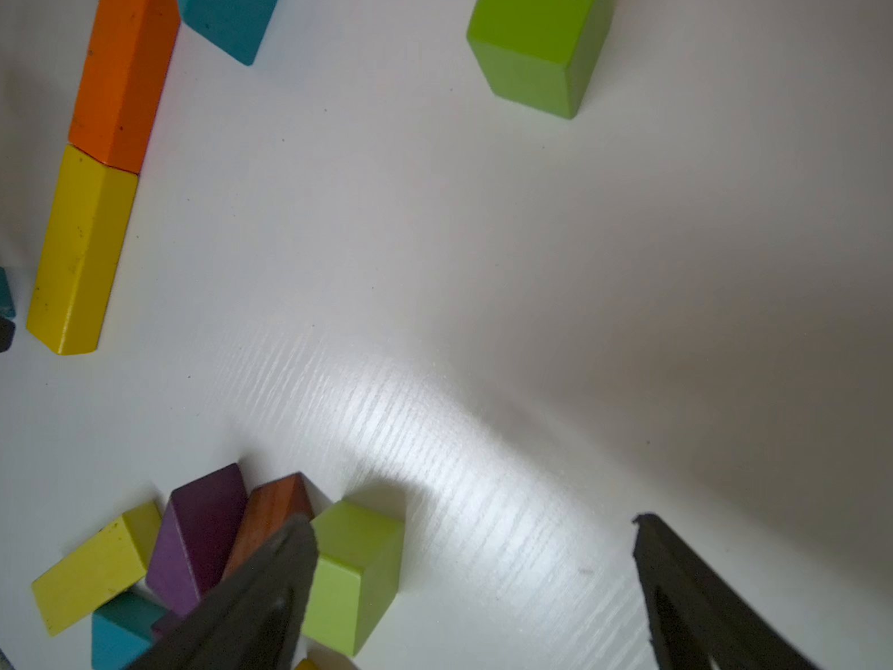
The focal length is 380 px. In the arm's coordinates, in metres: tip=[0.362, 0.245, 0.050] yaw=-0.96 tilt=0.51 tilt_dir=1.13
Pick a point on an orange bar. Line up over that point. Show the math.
Orange bar: at (134, 33)
Where the gripper would land: (496, 475)
Error right in the picture ≈ -0.156 m
Error up in the picture ≈ 0.162 m
Picture right, in the arm's axes = (cos(yaw), sin(yaw)) = (cos(-0.96), sin(-0.96)) = (0.574, -0.819)
Picture up, in the arm's axes = (-sin(yaw), cos(yaw)) = (0.819, 0.574)
Move = error right * picture right + error up * picture up = -0.156 * (0.574, -0.819) + 0.162 * (0.819, 0.574) = (0.043, 0.221) m
Goal = tip + move = (0.362, 0.245) + (0.043, 0.221) = (0.405, 0.466) m
Distance to move = sqrt(0.043^2 + 0.221^2) = 0.225 m
Lined up to begin with (within 0.02 m)? 0.225 >= 0.02, so no
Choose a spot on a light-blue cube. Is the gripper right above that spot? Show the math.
Light-blue cube: at (228, 14)
Where the gripper would land: (496, 475)
Error right in the picture ≈ -0.102 m
Error up in the picture ≈ 0.157 m
Picture right, in the arm's axes = (cos(yaw), sin(yaw)) = (cos(-0.96), sin(-0.96)) = (0.574, -0.819)
Picture up, in the arm's axes = (-sin(yaw), cos(yaw)) = (0.819, 0.574)
Move = error right * picture right + error up * picture up = -0.102 * (0.574, -0.819) + 0.157 * (0.819, 0.574) = (0.070, 0.174) m
Goal = tip + move = (0.362, 0.245) + (0.070, 0.174) = (0.432, 0.419) m
Distance to move = sqrt(0.070^2 + 0.174^2) = 0.188 m
Lined up (within 0.02 m)? 0.188 >= 0.02, so no
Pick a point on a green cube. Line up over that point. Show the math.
Green cube: at (354, 588)
Where the gripper would land: (496, 475)
Error right in the picture ≈ -0.040 m
Error up in the picture ≈ -0.028 m
Picture right, in the arm's axes = (cos(yaw), sin(yaw)) = (cos(-0.96), sin(-0.96)) = (0.574, -0.819)
Picture up, in the arm's axes = (-sin(yaw), cos(yaw)) = (0.819, 0.574)
Move = error right * picture right + error up * picture up = -0.040 * (0.574, -0.819) + (-0.028) * (0.819, 0.574) = (-0.046, 0.017) m
Goal = tip + move = (0.362, 0.245) + (-0.046, 0.017) = (0.316, 0.262) m
Distance to move = sqrt((-0.046)^2 + 0.017^2) = 0.049 m
Lined up to begin with (within 0.02 m)? 0.049 >= 0.02, so no
